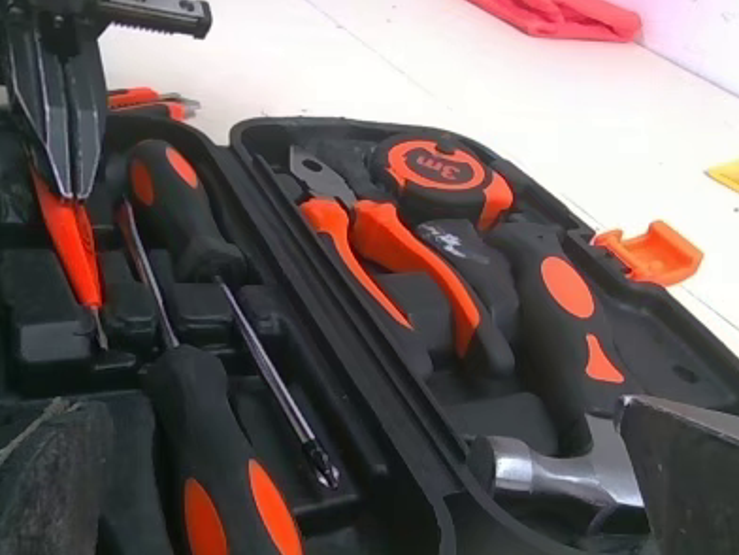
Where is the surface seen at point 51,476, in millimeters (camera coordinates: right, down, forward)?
(-33, 20, 73)

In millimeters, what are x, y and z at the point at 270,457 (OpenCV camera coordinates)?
(-28, 49, 202)

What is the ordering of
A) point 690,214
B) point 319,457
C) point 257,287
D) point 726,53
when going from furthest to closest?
1. point 726,53
2. point 690,214
3. point 257,287
4. point 319,457

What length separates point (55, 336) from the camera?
0.208 m

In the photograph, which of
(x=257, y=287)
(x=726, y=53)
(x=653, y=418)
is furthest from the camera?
(x=726, y=53)

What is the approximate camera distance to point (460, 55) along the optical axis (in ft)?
2.118

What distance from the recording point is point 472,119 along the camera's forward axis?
1.721ft

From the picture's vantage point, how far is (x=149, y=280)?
24.2 cm

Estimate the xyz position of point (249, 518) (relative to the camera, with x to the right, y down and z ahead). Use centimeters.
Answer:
(-2.7, 5.4, 16.4)

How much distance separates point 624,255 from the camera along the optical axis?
1.081 ft

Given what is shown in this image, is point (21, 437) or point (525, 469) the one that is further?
point (525, 469)

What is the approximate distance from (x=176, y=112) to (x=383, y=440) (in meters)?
0.259

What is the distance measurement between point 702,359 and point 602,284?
4.8 cm

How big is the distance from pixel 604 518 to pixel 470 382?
2.56 inches

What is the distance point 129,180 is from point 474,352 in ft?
0.498

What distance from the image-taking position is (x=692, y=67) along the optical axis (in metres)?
0.807

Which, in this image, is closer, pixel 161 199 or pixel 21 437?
pixel 21 437

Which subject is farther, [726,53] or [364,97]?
[726,53]

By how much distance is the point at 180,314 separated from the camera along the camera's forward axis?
8.97 inches

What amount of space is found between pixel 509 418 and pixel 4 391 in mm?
153

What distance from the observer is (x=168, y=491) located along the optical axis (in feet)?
0.577

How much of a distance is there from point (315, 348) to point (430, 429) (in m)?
0.047

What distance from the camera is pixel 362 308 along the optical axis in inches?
9.57
